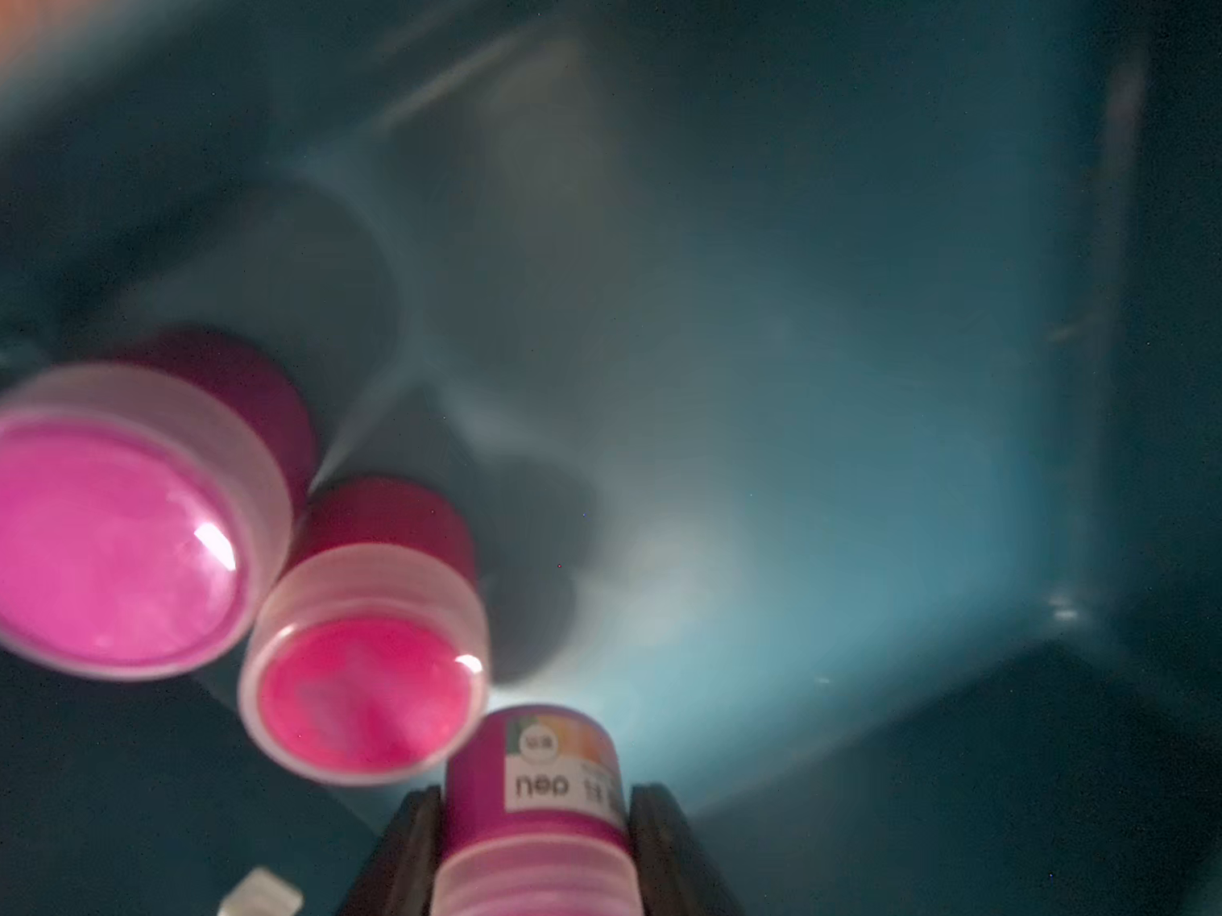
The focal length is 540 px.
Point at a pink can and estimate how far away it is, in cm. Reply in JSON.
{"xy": [538, 901], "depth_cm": 6.9}
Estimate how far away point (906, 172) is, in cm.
9.2
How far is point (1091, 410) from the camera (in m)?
0.116
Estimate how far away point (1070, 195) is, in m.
0.097
